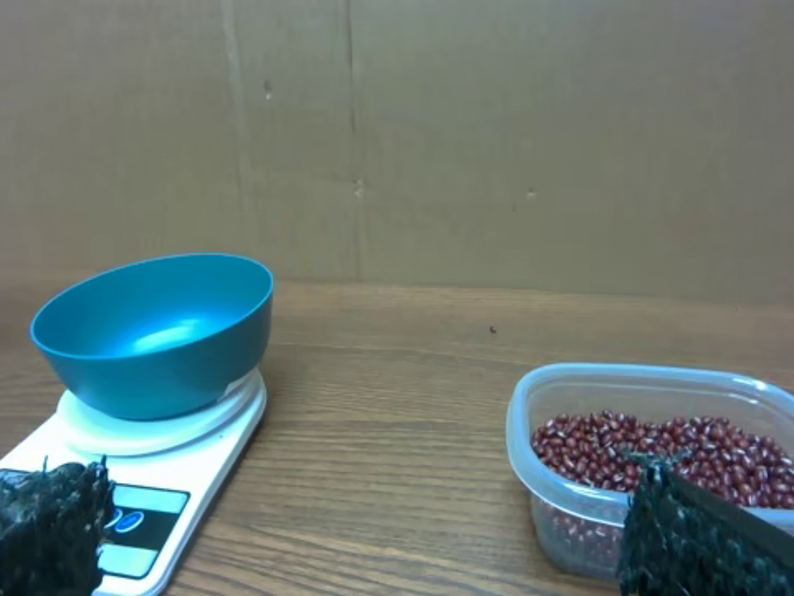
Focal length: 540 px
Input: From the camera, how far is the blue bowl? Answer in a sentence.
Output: From the lens, the blue bowl is about 45.2 centimeters away.
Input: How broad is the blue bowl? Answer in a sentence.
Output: The breadth of the blue bowl is about 13.8 centimeters.
